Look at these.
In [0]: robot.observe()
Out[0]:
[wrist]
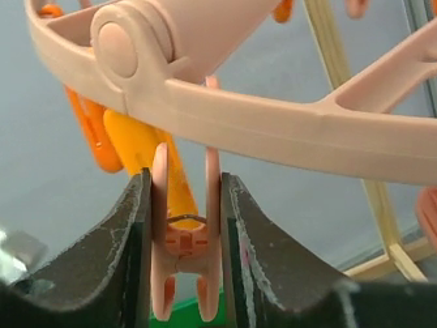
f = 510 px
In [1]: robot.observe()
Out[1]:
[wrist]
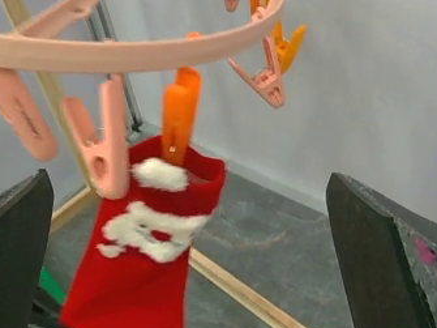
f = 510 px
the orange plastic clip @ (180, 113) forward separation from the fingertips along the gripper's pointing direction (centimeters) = 9.9
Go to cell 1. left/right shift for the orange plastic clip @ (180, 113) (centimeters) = left 0.6
